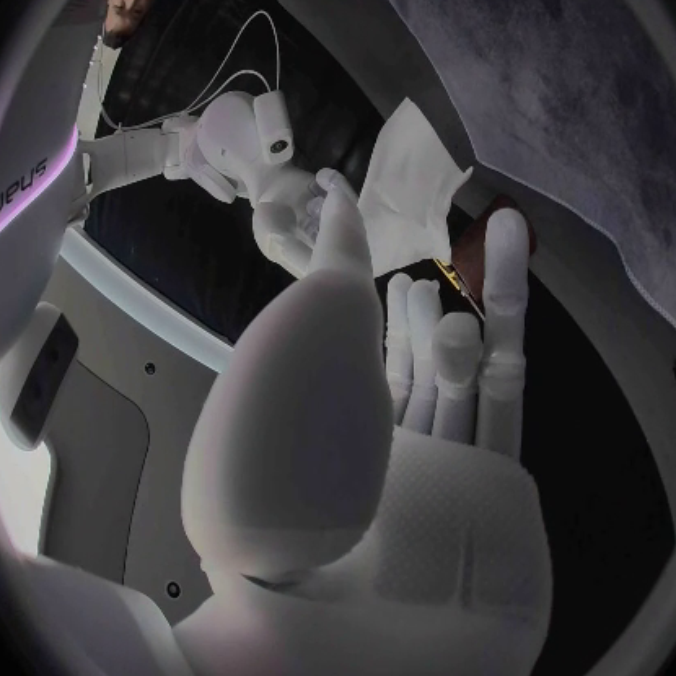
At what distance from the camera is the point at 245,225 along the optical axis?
1.10m

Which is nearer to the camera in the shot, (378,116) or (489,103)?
(489,103)

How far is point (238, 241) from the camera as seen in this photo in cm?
116.4

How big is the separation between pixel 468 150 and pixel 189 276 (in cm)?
158.5

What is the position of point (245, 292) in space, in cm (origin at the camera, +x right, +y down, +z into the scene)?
(-61.7, -23.6, 138.6)

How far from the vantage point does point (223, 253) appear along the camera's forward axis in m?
1.20

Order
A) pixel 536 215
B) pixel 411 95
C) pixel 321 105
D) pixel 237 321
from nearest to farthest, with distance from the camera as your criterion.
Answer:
1. pixel 536 215
2. pixel 411 95
3. pixel 321 105
4. pixel 237 321

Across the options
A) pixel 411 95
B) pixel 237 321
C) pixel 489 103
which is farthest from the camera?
pixel 237 321

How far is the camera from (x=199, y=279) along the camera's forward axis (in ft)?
4.27

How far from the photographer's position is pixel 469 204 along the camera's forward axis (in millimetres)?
372

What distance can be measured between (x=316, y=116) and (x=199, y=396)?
1.50 meters

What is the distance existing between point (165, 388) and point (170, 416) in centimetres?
15.0

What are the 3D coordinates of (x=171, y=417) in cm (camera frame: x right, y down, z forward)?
(-105.4, 41.9, 115.6)

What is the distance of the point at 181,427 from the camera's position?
1180mm

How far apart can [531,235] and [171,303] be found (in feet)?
6.33

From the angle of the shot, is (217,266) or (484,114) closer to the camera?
(484,114)

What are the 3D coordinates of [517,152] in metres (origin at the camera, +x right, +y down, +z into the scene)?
(0.173, -0.142, 0.139)

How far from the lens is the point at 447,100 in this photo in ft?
0.62

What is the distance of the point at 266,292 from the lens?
4.584 ft

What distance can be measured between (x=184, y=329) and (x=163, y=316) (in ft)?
0.59

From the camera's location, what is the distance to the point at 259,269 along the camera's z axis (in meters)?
1.29

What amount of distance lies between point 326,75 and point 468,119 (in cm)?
86.7

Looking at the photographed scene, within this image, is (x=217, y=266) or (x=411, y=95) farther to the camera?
(x=217, y=266)
